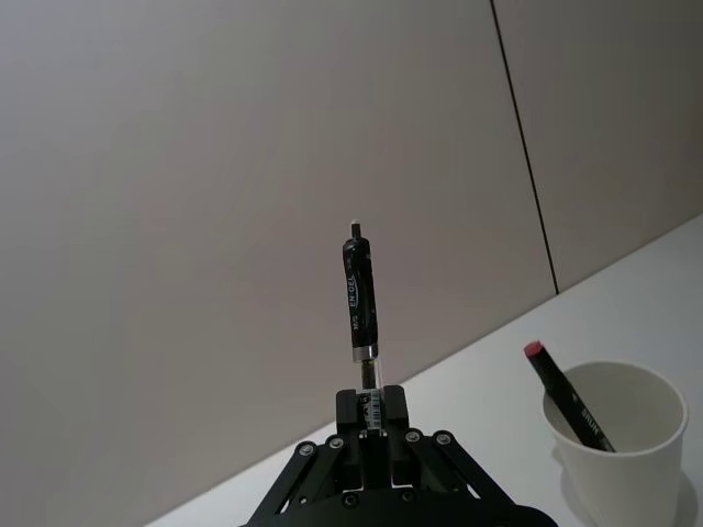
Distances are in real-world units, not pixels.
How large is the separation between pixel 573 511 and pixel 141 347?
16.64 inches

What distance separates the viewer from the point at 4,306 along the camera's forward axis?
1.264 feet

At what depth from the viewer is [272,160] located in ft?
1.438

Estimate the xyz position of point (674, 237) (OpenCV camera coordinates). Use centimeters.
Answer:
(46.9, -2.8, 62.5)

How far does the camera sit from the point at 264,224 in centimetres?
45.1

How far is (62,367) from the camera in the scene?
414 millimetres

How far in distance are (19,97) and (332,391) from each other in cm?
42.4

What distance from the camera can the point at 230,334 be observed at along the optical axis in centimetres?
46.8

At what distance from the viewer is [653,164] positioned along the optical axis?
595mm

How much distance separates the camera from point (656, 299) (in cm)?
53.2

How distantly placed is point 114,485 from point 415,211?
1.470ft

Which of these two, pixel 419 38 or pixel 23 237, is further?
pixel 419 38

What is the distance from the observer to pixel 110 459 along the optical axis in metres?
0.454

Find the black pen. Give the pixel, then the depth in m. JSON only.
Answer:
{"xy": [359, 294], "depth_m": 0.174}

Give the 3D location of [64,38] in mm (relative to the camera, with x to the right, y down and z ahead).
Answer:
(-240, -181, 356)

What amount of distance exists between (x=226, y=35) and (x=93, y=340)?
31.8 cm

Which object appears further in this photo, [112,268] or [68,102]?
[112,268]
